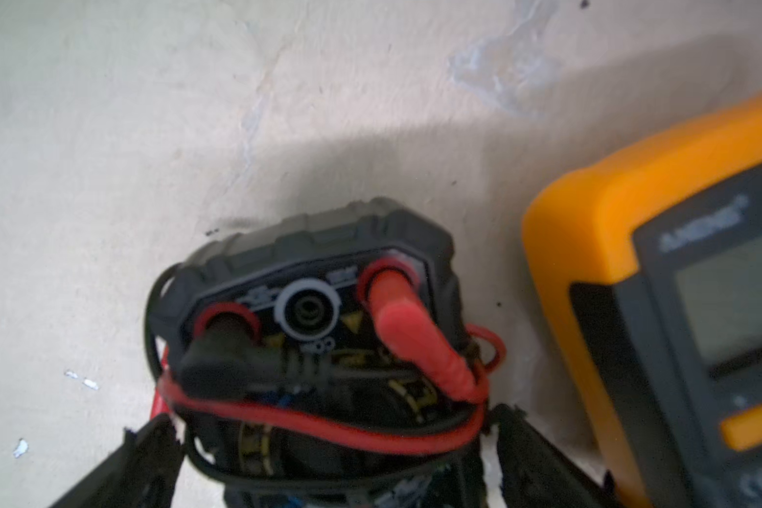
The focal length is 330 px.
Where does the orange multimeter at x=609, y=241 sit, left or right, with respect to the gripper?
right

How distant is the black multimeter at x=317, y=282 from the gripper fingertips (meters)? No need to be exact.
~0.05 metres

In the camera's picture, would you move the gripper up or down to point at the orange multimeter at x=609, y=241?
up

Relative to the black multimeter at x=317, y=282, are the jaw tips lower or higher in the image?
lower

